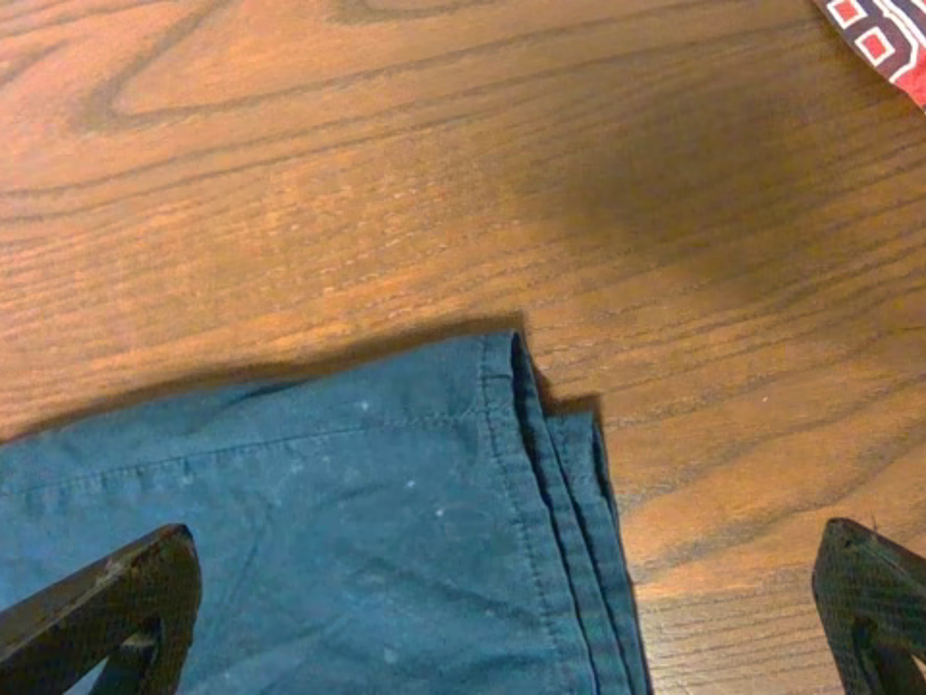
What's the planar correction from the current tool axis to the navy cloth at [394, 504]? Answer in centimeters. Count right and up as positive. [-4.2, -8.3]
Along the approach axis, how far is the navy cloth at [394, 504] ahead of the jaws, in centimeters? 12.0
